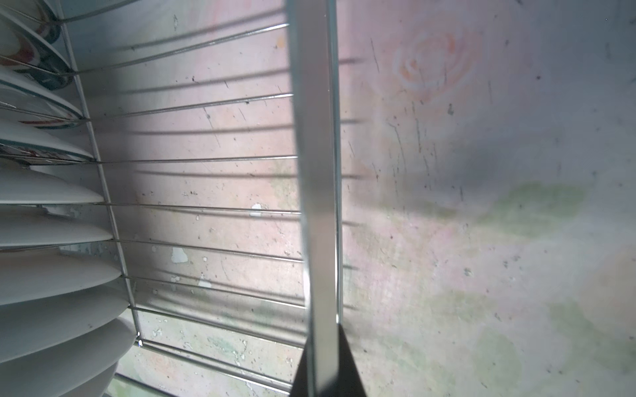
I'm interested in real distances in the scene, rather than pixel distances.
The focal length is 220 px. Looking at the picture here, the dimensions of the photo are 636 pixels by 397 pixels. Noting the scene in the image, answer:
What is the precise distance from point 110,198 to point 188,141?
0.394ft

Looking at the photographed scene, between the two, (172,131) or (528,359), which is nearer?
(528,359)

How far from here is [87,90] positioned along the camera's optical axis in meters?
0.20

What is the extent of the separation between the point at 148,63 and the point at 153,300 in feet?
0.70

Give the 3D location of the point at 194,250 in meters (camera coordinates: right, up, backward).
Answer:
(-0.116, -0.037, -0.201)

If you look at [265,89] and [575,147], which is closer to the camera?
[575,147]

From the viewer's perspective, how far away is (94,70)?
19.0 cm

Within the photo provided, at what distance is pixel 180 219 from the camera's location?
0.651 ft

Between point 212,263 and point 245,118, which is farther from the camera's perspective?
point 212,263

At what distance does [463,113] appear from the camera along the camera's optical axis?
118mm

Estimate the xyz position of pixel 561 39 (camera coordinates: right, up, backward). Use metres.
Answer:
(0.107, 0.071, -0.101)

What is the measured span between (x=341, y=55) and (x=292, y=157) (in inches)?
2.53

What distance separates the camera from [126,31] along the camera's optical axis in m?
0.17

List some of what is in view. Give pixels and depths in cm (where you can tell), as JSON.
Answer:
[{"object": "flowered table", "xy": [482, 241], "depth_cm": 12.9}, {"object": "dish rack", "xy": [318, 171]}]

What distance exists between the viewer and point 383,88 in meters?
0.13

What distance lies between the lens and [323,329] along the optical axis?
63mm

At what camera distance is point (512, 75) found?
0.11 meters

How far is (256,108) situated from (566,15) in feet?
0.53
